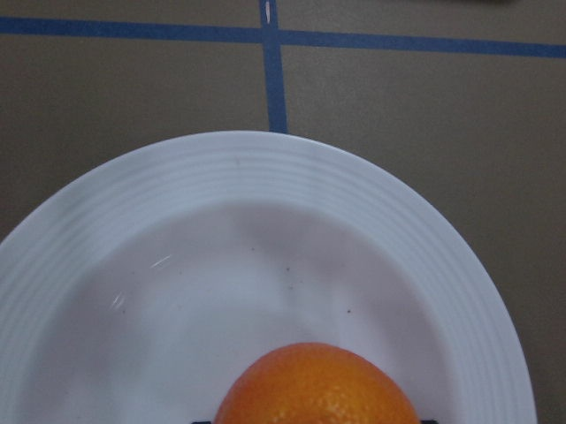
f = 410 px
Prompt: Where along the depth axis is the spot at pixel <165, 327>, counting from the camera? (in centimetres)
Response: 17.0

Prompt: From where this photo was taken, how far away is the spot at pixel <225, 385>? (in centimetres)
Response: 16.7

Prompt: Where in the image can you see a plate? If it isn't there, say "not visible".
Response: <265, 177>

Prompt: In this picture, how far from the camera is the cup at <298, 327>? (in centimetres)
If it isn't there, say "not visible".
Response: not visible

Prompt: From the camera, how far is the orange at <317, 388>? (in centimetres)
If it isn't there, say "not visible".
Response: 13.0

